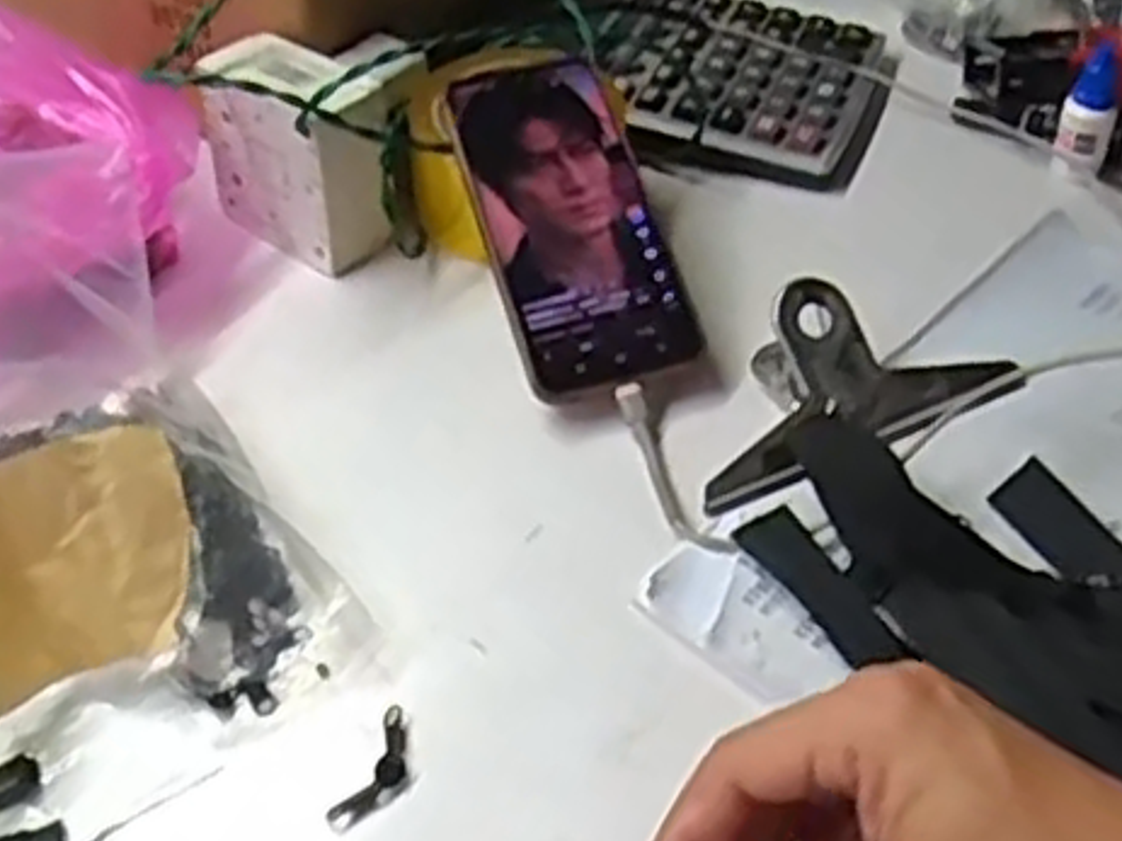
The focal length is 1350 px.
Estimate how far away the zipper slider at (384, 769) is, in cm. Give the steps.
Edges: (404, 712), (335, 831)
True size across the view ~ 4.4 cm
Size in the image = sqrt((404 - 335)**2 + (831 - 712)**2) = 138 px
Depth = focal length * true size / size in the image = 1350 * 4.4 / 138 = 43.0 cm
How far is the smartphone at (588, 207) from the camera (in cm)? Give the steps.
Edges: (517, 66), (623, 386)
True size across the view ~ 14.7 cm
Size in the image = sqrt((623 - 517)**2 + (386 - 66)**2) = 337 px
Depth = focal length * true size / size in the image = 1350 * 14.7 / 337 = 58.9 cm
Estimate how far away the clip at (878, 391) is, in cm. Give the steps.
Edges: (704, 513), (1022, 379)
True size across the view ~ 13.7 cm
Size in the image = sqrt((1022 - 704)**2 + (513 - 379)**2) = 345 px
Depth = focal length * true size / size in the image = 1350 * 13.7 / 345 = 53.6 cm
